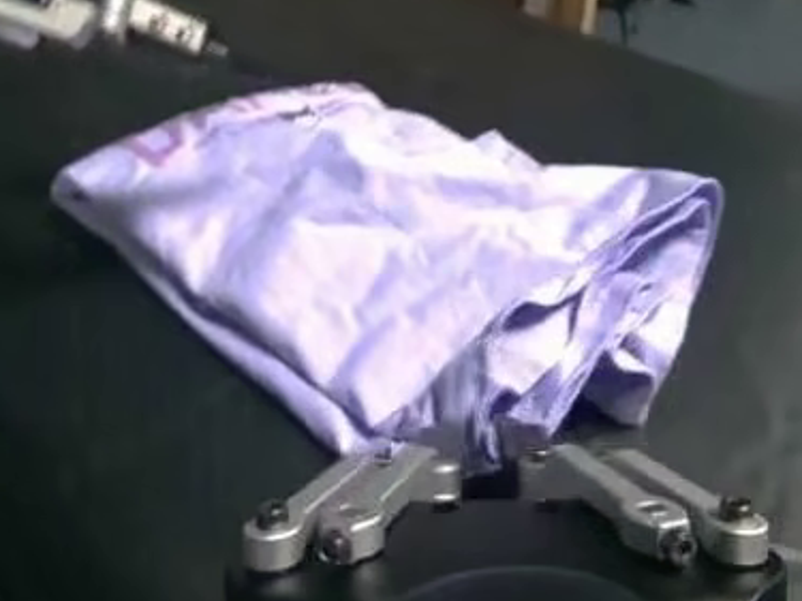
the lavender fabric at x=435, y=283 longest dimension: 29 cm
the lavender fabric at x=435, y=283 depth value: 29 cm
